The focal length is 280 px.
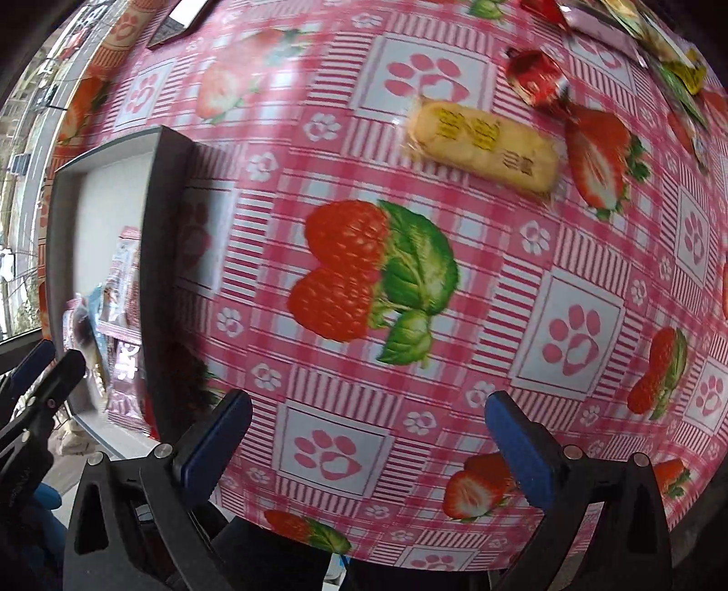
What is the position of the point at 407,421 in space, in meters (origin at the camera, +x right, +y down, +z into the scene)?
(0.022, 0.059, 0.142)

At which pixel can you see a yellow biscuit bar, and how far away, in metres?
[482, 146], 0.097 metres

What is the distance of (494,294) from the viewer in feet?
0.402

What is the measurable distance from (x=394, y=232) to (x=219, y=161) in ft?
0.344

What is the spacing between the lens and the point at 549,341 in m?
0.123

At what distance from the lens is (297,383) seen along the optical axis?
14.4cm

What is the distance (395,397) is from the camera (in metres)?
0.139

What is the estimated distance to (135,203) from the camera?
115 millimetres

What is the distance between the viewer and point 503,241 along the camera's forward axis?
0.117 m

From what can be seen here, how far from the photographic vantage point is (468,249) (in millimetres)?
120

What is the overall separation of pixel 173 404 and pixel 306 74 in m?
0.229

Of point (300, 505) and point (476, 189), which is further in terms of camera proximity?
point (300, 505)

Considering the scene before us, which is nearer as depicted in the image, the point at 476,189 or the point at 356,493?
the point at 476,189

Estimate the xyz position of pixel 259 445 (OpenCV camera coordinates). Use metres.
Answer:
(-0.070, 0.087, 0.159)

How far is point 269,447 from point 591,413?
0.209 meters

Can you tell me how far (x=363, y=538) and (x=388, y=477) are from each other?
8.2 cm

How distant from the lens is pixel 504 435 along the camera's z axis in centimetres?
8.8

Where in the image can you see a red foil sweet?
(537,77)
